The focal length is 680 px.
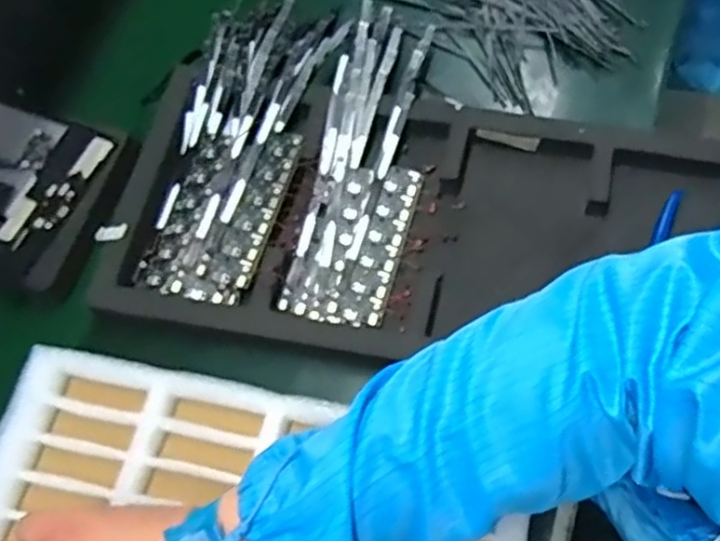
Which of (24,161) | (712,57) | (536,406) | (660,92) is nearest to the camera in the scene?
(536,406)

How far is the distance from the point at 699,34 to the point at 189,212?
707 mm

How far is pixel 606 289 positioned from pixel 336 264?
0.263 metres

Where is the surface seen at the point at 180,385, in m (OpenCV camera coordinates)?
(-0.115, 0.077, 0.462)

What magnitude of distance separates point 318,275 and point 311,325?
4.2cm

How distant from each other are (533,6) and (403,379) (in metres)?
0.432

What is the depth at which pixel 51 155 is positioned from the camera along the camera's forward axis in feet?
2.044

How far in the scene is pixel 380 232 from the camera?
541 mm

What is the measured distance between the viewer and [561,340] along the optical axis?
0.304m

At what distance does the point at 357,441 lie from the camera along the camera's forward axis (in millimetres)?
331

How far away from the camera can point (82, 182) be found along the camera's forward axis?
61.2 cm

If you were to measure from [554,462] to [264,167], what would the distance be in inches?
13.99

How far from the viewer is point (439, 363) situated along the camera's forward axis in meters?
0.328

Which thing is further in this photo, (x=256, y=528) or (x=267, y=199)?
(x=267, y=199)

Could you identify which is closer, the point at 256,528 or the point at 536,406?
the point at 536,406

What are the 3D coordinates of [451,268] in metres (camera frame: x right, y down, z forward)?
(0.072, -0.001, 0.526)

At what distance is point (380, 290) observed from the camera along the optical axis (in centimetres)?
52.1

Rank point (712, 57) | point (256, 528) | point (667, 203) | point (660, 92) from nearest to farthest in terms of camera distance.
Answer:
point (256, 528)
point (667, 203)
point (660, 92)
point (712, 57)

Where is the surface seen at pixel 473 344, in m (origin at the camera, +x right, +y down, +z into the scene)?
(0.055, 0.036, 0.327)

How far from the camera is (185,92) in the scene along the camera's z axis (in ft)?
2.013

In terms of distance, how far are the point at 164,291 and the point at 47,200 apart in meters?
0.142

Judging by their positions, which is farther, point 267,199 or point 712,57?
point 712,57

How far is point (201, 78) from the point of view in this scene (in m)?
0.608
